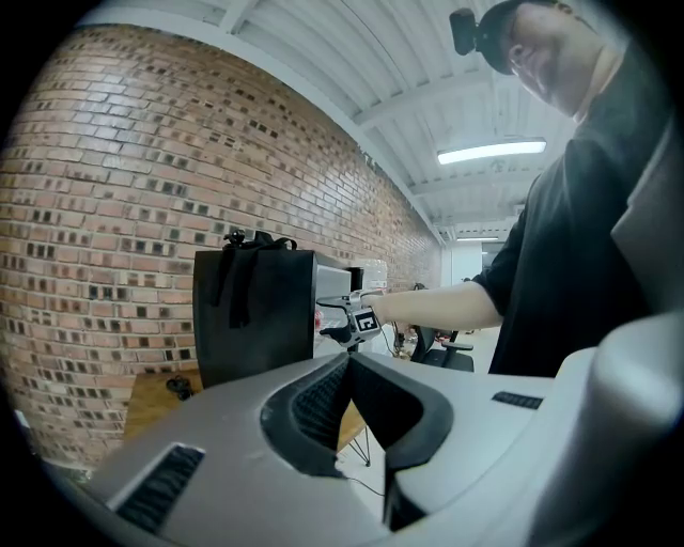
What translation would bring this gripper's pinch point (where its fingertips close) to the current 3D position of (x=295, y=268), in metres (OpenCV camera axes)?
(-0.091, -0.058, 0.158)

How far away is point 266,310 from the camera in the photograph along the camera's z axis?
0.276m

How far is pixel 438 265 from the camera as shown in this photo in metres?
4.041

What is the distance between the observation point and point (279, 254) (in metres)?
0.275

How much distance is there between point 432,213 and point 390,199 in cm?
194.7

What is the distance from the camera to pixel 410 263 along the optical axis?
2652 mm

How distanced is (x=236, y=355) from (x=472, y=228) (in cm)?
478.6

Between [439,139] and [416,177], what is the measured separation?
33.84 inches

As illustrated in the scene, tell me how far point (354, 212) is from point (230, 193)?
0.986 metres

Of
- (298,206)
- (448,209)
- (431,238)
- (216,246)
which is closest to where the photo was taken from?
(216,246)

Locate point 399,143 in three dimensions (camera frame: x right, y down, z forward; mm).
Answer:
(716, -1665, 1707)

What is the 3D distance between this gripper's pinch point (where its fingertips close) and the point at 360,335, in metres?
0.273

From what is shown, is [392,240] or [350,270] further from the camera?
[392,240]

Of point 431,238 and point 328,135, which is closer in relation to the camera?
point 328,135

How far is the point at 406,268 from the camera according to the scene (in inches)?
97.60

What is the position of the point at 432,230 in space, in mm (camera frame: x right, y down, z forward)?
(2075, -970, 3447)

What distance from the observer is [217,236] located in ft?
1.956

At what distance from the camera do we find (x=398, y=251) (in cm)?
216.7

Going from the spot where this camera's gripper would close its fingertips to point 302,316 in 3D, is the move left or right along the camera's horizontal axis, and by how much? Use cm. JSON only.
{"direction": "left", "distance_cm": 7.8}

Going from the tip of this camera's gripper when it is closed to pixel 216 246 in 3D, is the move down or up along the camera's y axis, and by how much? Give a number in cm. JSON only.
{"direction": "up", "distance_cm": 16.4}

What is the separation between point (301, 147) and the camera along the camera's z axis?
0.898m

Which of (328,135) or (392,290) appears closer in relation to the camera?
(328,135)

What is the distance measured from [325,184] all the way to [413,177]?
202.8 cm

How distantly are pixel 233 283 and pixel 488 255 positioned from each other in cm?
490.6

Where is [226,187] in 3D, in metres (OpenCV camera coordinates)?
(-0.548, -0.391, 0.598)

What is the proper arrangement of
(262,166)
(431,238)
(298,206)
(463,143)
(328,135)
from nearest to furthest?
(262,166)
(298,206)
(328,135)
(463,143)
(431,238)

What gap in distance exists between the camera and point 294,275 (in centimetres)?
26.8
